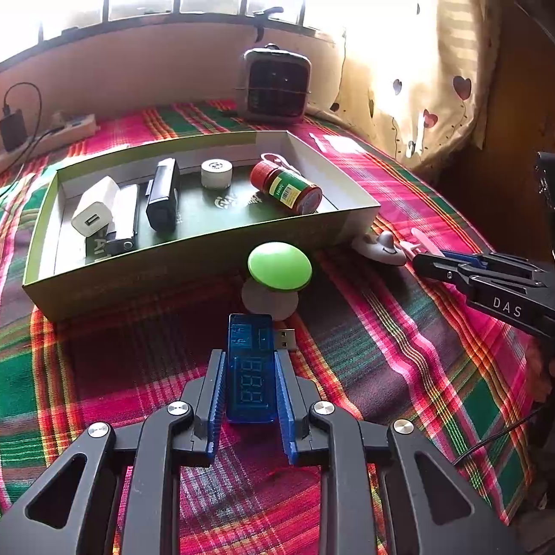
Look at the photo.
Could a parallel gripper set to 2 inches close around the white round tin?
yes

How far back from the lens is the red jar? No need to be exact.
around 7 inches

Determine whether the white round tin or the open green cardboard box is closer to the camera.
the open green cardboard box

